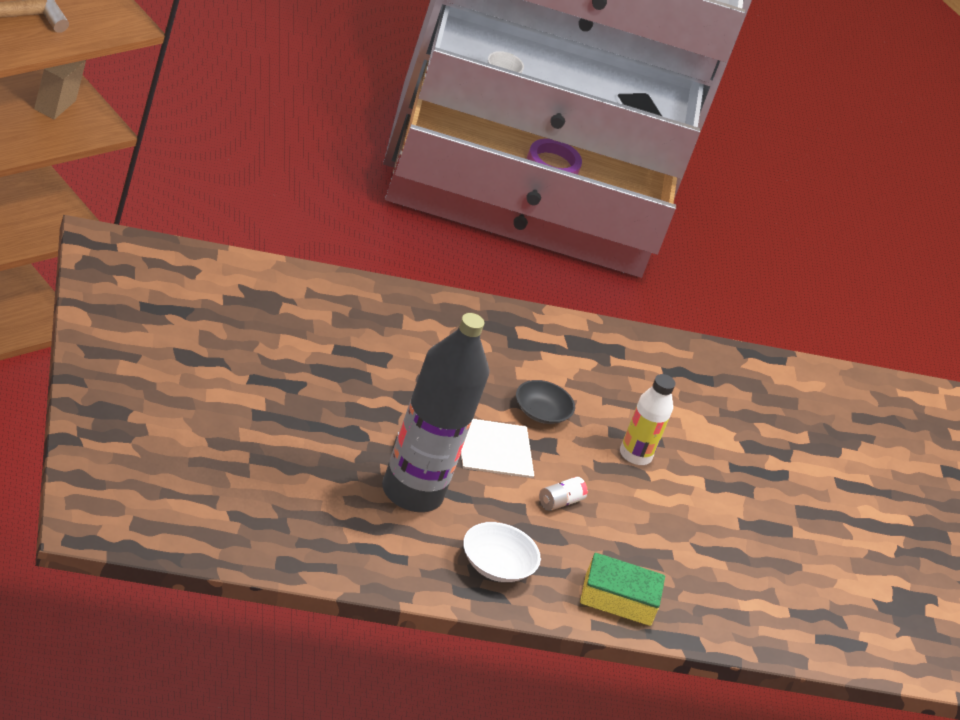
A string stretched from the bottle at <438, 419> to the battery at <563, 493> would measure 0.26 meters.
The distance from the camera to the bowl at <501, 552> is 4.94 meters.
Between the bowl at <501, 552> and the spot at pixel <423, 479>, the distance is 0.15 meters.
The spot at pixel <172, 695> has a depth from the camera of 5.80 meters.
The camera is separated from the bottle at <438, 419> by 4.86 meters.
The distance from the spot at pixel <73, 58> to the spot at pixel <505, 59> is 1.15 meters.
